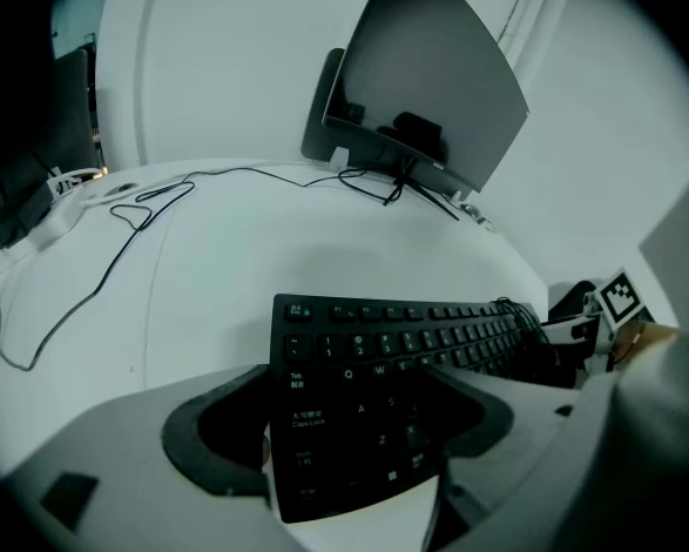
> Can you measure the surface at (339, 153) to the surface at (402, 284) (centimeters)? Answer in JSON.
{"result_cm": 34.9}
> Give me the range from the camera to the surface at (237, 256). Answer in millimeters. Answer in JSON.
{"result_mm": 152}
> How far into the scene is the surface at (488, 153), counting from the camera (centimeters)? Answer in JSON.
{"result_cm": 39.0}
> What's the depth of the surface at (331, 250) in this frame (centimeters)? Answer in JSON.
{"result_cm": 19.9}
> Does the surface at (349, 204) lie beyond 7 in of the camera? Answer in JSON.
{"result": true}
